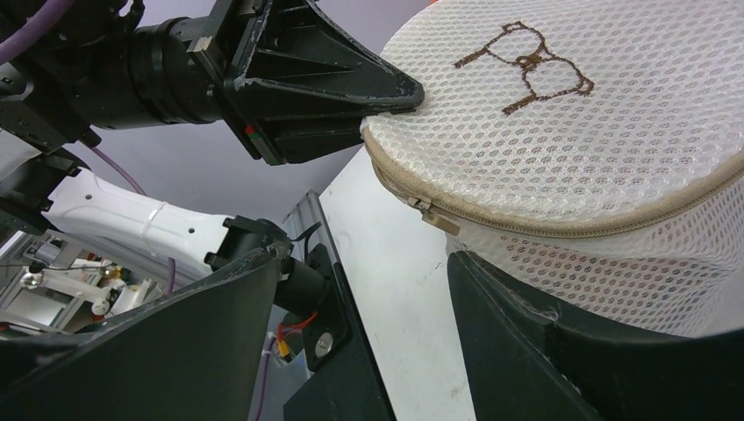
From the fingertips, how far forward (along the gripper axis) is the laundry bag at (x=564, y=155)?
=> 0.018 m.
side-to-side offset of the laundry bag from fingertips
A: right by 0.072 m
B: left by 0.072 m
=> A: right by 0.072 m
